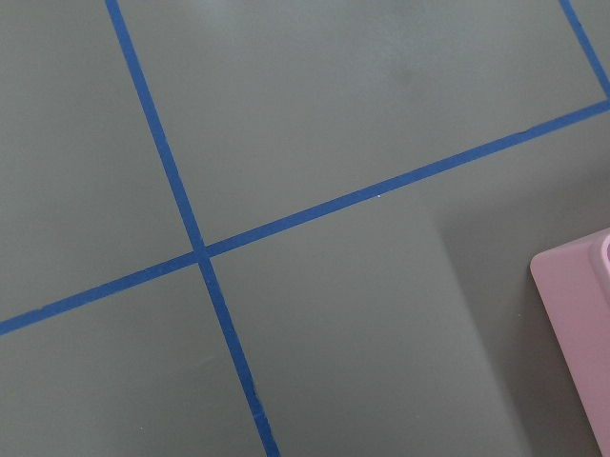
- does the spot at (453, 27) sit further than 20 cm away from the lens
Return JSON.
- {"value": true}
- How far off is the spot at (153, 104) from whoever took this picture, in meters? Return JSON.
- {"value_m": 0.383}
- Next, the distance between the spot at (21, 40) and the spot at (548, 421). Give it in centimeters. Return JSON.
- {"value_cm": 55.9}
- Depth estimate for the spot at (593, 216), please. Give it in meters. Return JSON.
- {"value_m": 0.398}
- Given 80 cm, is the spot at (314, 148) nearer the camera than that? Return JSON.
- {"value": true}
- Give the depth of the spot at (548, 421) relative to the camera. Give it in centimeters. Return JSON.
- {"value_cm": 37.3}
